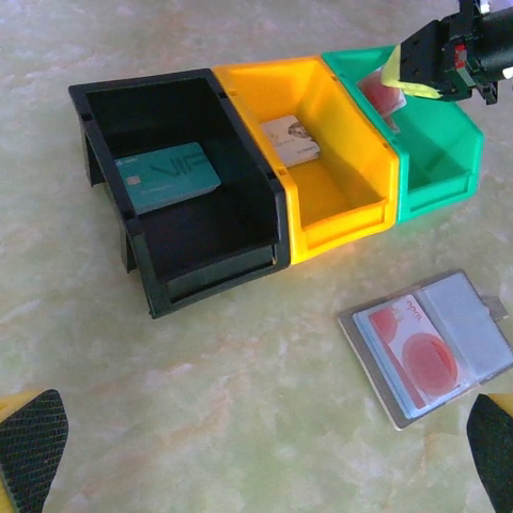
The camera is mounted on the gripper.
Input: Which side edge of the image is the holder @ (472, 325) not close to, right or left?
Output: left
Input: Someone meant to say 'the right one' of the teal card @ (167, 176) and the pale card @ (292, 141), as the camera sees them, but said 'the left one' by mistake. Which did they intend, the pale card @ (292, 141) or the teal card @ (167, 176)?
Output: the pale card
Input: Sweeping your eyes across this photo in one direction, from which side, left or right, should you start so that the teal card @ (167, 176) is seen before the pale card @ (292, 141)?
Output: left
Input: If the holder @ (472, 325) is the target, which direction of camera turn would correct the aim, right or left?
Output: right
